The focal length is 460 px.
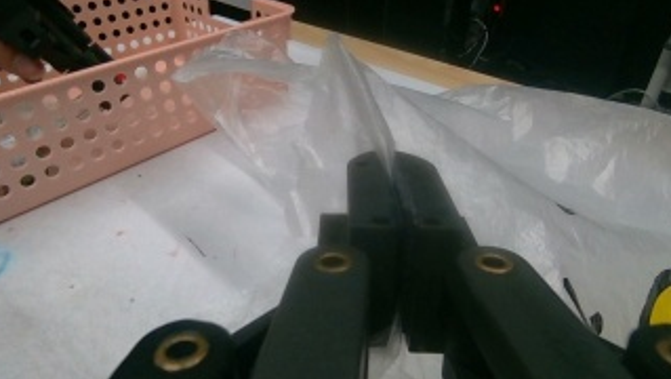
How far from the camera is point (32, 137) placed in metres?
0.286

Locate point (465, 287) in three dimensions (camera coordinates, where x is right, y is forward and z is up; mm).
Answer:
(19, 68, -15)

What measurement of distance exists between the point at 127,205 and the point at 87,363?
11.9cm

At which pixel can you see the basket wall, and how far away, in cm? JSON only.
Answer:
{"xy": [114, 104], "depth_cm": 31.2}

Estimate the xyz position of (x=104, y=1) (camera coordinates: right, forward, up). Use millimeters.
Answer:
(-235, 464, 192)

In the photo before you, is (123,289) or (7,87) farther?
(7,87)

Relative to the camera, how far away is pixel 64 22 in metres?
0.337

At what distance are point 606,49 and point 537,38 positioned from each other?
11.30 inches

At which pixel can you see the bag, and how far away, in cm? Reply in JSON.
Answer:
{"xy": [577, 167], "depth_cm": 27.7}

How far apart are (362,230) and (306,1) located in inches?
61.71

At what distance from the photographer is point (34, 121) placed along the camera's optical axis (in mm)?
282

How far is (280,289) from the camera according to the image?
24.7 centimetres

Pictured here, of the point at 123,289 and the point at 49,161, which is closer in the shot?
the point at 123,289

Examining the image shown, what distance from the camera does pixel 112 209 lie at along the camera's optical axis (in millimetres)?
309

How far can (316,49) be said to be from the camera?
55.5 centimetres

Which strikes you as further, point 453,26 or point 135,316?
point 453,26

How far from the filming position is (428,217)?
81mm

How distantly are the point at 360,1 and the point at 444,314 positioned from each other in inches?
58.71

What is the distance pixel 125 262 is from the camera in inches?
10.60
